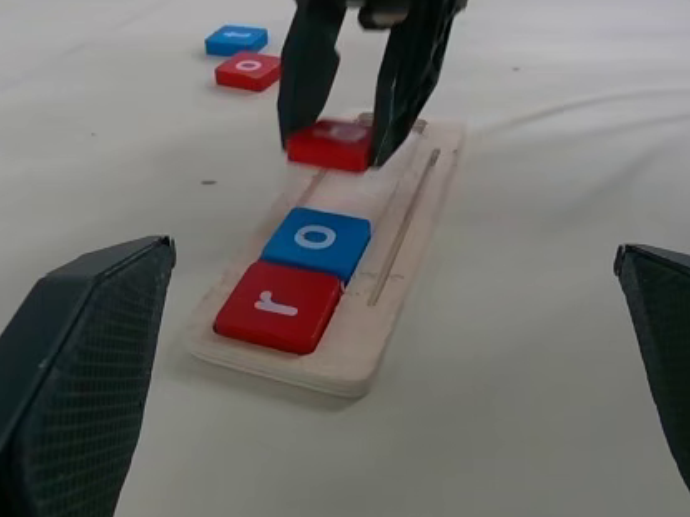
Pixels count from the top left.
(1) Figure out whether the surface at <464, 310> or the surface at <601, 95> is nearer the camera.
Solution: The surface at <464, 310>
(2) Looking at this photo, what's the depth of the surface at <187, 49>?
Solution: 16.4 in
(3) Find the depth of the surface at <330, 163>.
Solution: 10.2 in
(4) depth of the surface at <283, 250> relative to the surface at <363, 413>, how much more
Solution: 1.5 in
